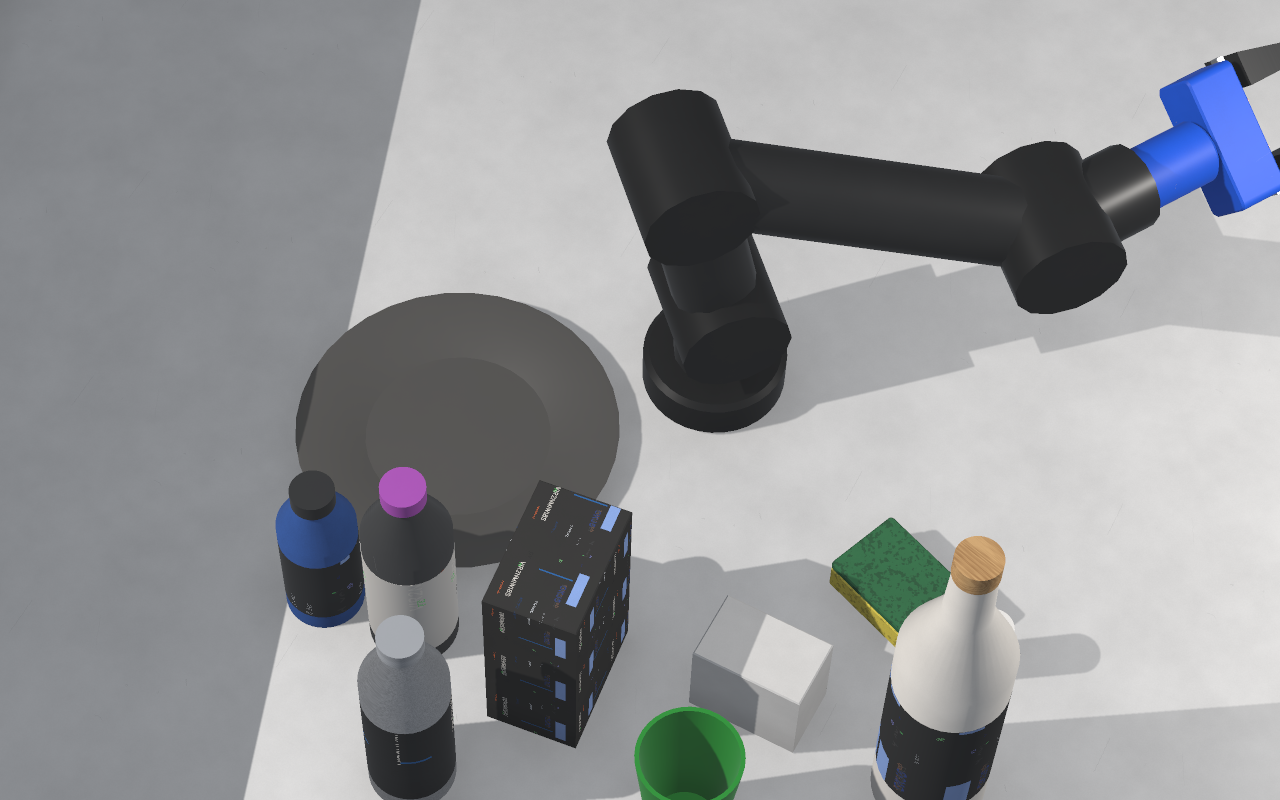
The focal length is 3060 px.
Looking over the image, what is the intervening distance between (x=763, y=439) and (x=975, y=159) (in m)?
0.300

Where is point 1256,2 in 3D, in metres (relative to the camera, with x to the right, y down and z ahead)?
(0.482, -0.311, 2.393)

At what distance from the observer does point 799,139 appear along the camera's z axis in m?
2.312

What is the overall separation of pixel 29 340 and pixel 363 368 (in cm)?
24.4

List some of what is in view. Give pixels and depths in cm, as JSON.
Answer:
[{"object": "plate", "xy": [461, 412], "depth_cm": 217.1}, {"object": "bottle", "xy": [407, 714], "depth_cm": 189.8}]

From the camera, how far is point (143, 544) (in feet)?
6.931

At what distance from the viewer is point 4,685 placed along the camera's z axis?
2.053 m

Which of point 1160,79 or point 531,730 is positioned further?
point 1160,79

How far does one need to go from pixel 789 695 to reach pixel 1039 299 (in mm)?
307

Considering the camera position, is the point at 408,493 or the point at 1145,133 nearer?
the point at 408,493

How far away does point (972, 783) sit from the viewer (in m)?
1.957

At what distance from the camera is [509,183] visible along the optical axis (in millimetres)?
2284

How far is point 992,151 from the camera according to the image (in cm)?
231.0

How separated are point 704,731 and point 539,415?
1.035ft

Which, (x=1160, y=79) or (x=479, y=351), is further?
(x=1160, y=79)

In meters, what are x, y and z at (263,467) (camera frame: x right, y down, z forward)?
(-0.264, 0.047, 2.148)

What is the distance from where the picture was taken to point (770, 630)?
2006mm

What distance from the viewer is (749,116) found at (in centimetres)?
232.3
